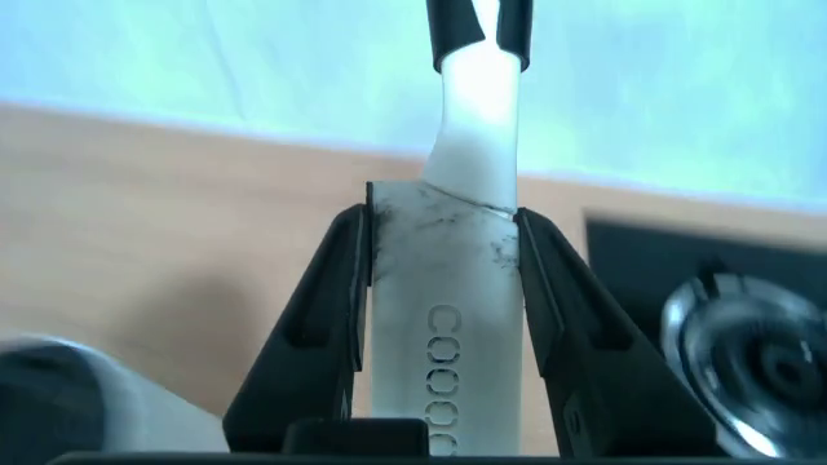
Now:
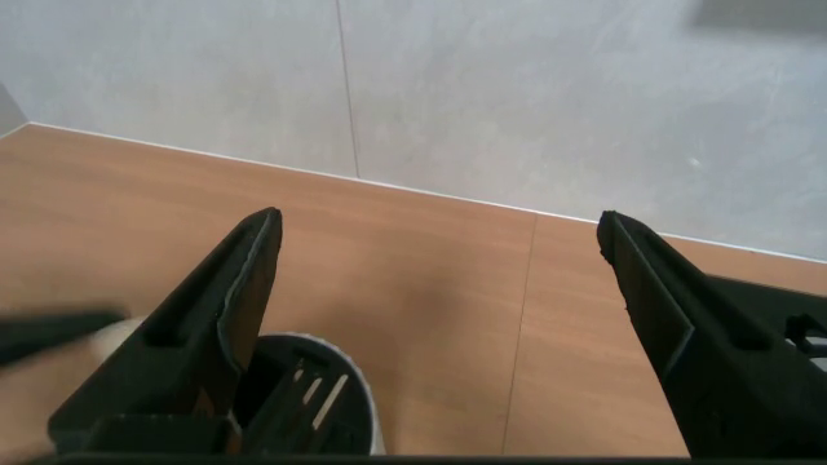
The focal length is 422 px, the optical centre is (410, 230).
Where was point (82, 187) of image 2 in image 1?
out of view
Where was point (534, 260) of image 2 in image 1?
hidden
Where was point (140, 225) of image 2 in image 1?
out of view
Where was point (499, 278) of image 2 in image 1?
hidden
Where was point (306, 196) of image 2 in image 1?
[184, 166]
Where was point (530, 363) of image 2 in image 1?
hidden
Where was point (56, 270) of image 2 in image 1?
out of view
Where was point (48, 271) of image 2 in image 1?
out of view
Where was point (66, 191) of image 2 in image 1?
out of view
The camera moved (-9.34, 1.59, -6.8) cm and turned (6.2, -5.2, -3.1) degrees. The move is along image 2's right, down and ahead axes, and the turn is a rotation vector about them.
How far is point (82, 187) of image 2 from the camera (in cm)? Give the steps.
Match in image 1: out of view, so can't triangulate
Depth by eye ≈ 78.8 cm
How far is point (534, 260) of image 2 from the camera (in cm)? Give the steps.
Match in image 1: hidden, so can't triangulate
Depth by eye ≈ 59.3 cm
